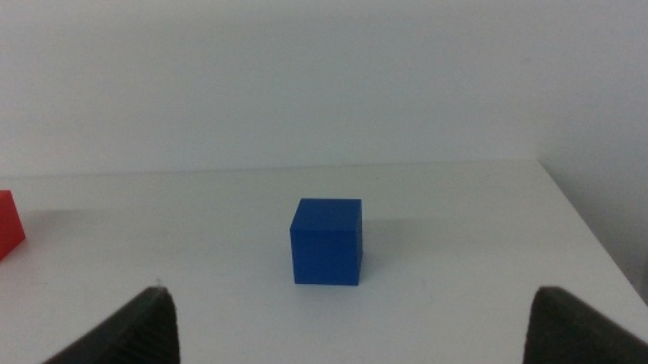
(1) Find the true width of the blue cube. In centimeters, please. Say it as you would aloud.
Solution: Five centimetres
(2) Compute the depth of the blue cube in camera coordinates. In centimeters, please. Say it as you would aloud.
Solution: Forty-three centimetres
